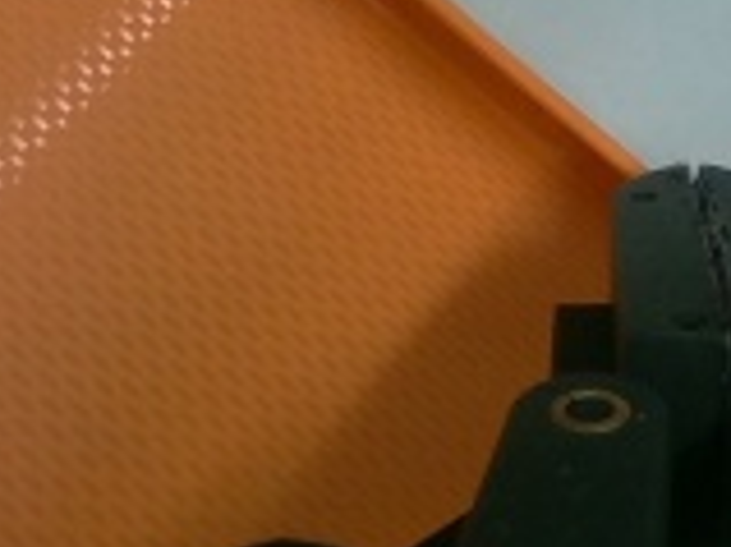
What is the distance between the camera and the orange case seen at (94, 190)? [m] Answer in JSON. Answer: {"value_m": 0.095}
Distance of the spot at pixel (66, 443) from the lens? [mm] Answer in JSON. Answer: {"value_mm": 90}
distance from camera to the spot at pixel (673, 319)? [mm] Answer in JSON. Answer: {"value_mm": 74}
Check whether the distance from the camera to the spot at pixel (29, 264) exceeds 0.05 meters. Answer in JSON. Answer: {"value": true}
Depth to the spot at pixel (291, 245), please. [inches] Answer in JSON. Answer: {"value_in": 3.7}
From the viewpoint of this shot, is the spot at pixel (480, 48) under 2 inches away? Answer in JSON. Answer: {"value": false}
